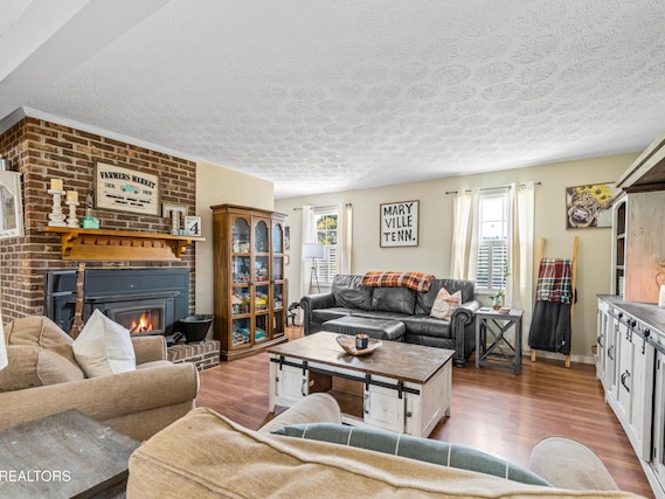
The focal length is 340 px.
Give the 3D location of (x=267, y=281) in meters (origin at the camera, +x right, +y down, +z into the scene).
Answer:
(-0.88, 0.43, 4.53)

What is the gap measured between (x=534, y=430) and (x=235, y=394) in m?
2.33

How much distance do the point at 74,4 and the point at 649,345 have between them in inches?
128

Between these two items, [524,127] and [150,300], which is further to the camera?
[150,300]

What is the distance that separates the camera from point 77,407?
4.63 feet

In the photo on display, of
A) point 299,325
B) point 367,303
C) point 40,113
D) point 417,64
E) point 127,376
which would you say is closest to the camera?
point 127,376

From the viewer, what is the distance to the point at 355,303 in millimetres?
4900

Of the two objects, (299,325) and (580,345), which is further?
(299,325)

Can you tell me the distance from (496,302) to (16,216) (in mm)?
4860

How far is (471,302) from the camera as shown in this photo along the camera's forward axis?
4087 millimetres

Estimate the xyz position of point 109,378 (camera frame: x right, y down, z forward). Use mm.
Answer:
(-1034, 596, 1575)

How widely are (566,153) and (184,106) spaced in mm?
3824

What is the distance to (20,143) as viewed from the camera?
112 inches

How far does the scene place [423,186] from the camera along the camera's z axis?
4.90 metres

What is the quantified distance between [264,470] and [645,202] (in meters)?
3.41

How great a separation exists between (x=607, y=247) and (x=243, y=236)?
14.0ft

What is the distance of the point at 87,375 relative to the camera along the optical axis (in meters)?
1.71

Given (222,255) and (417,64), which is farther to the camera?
(222,255)

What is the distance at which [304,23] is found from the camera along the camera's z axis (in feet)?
5.39

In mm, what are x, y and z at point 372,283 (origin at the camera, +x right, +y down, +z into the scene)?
(578, 491, 4833)

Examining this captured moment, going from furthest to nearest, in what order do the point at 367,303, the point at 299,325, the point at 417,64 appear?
the point at 299,325 → the point at 367,303 → the point at 417,64

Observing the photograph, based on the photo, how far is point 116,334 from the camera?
1.91 meters

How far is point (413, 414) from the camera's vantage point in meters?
2.07
